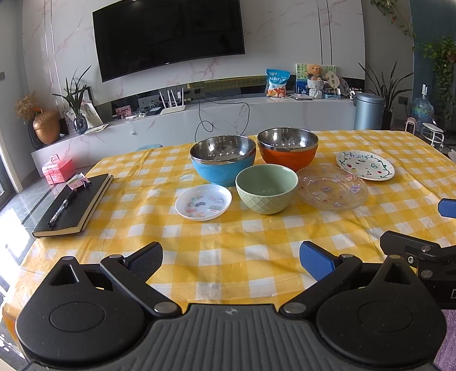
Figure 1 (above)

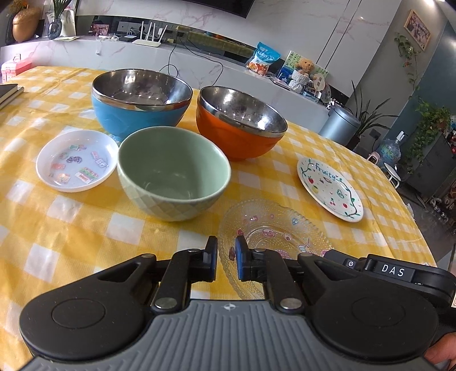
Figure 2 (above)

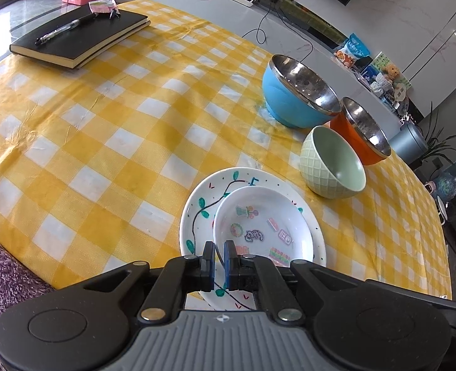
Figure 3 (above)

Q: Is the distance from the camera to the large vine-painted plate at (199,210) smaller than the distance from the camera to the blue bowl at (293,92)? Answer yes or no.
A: Yes
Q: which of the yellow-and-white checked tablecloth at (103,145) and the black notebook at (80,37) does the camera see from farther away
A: The black notebook
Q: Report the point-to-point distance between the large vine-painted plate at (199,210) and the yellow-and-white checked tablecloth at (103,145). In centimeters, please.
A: About 11.1 cm
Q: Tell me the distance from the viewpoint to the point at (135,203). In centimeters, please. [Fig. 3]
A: About 18.1 cm
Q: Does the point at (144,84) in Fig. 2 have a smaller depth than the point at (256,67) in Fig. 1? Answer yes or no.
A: Yes
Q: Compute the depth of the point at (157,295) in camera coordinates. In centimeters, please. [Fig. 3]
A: About 6.8 cm
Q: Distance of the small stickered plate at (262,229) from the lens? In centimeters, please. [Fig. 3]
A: About 20.0 cm
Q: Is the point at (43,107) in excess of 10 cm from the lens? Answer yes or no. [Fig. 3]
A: Yes
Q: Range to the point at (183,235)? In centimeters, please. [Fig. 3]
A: About 16.5 cm
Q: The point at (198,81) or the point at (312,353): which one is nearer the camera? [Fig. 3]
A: The point at (312,353)
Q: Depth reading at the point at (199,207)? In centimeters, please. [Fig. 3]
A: About 18.6 cm
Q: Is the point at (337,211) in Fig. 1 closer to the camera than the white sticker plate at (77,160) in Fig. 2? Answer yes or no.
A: No
